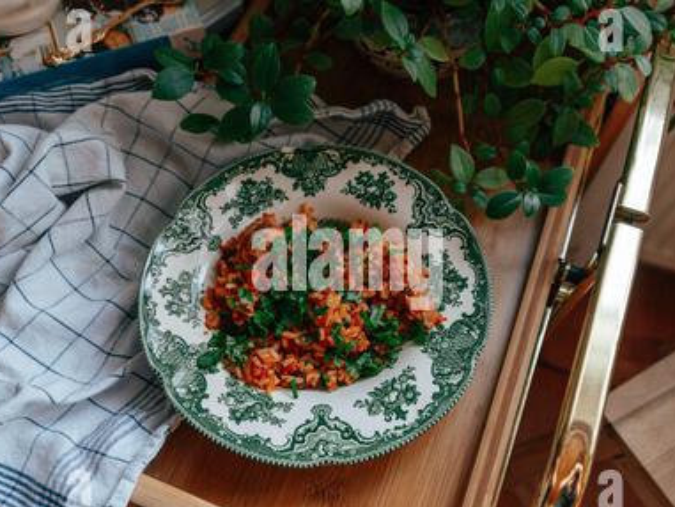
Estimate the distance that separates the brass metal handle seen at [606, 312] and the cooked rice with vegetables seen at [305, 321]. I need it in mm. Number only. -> 241
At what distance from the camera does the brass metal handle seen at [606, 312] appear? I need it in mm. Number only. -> 734
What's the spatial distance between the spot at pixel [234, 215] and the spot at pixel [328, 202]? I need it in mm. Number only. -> 76
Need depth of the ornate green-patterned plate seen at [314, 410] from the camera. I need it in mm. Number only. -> 845
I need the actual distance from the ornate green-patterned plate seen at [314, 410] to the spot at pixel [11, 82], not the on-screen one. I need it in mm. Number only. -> 377
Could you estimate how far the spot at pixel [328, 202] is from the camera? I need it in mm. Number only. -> 927
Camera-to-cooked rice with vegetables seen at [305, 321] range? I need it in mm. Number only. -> 873
